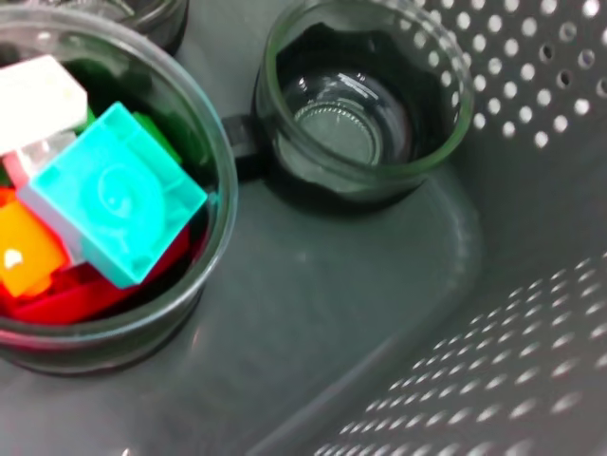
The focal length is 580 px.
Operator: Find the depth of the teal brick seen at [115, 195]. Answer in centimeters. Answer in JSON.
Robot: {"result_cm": 13.7}
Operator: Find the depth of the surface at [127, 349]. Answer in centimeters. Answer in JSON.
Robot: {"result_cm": 15.1}
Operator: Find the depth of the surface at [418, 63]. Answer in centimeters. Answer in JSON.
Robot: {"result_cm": 22.4}
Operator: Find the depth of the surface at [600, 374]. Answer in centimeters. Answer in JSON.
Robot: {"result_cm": 8.0}
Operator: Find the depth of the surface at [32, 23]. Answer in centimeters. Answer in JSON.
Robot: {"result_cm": 13.3}
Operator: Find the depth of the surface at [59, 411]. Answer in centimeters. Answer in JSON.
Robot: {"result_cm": 18.7}
